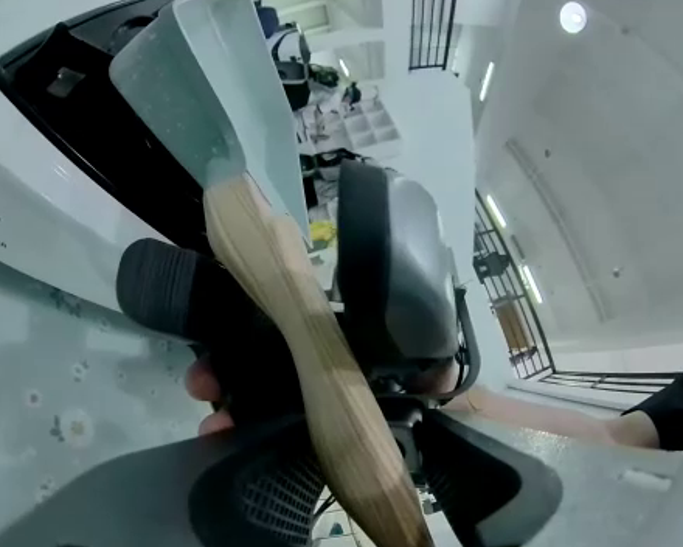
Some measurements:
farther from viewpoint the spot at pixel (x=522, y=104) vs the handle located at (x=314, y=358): spot at pixel (x=522, y=104)
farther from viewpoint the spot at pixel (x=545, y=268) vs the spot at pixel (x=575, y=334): spot at pixel (x=545, y=268)
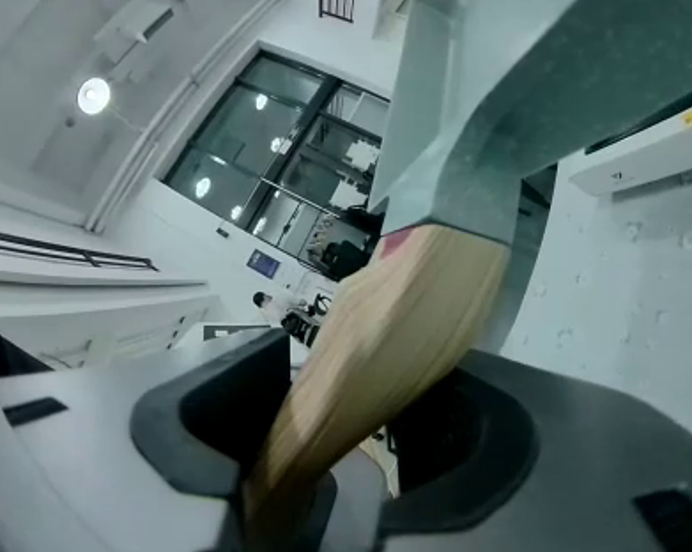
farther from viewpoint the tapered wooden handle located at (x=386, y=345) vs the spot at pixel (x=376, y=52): spot at pixel (x=376, y=52)
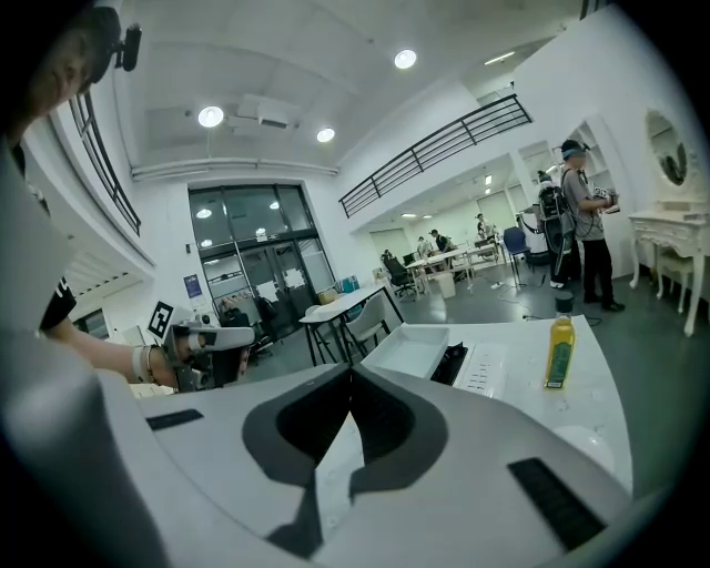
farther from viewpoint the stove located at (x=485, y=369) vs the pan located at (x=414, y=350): pan
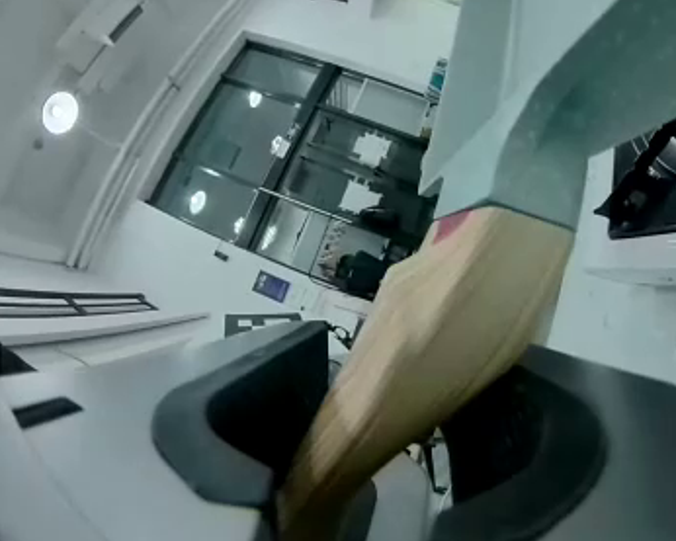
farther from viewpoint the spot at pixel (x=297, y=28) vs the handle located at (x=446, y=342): spot at pixel (x=297, y=28)
